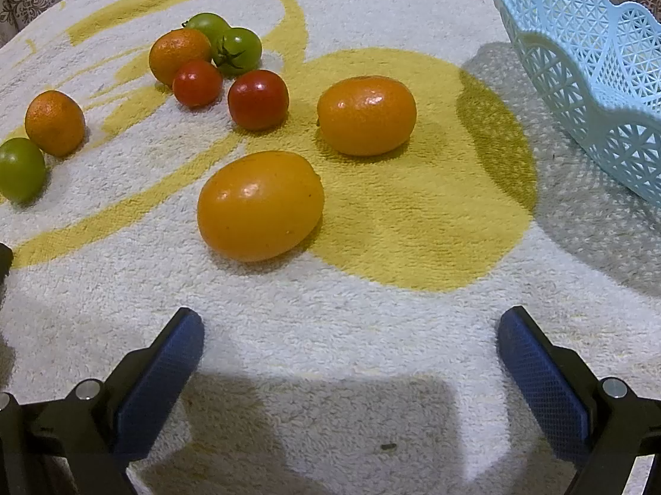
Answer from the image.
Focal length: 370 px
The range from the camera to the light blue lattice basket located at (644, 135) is 3 in.
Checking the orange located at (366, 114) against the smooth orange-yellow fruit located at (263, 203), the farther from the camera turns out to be the orange.
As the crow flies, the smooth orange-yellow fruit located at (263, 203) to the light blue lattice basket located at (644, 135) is 5 in.
